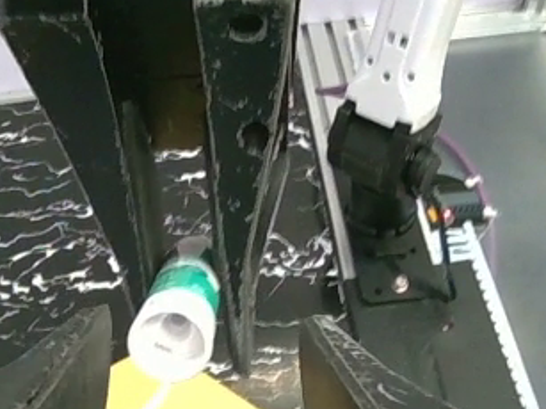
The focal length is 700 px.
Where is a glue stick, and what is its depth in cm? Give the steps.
Location: (171, 329)
Edges: (150, 293), (213, 325)
Apparent span = √((213 - 150)² + (325 - 293)²) = 71 px
Real span ≈ 1.7 cm
Depth = focal length · real span / apparent span = 700 · 1.7 / 71 = 16.8 cm
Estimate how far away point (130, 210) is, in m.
0.19
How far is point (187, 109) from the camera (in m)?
0.21
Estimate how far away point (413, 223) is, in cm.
65.1
